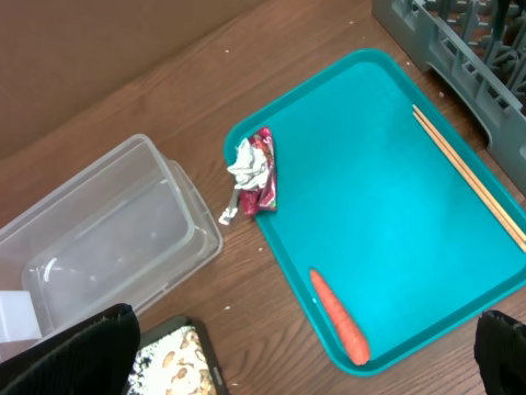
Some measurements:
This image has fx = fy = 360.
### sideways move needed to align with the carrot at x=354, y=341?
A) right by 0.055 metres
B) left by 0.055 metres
A) right by 0.055 metres

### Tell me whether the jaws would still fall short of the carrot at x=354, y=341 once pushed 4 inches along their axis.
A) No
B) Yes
B) Yes

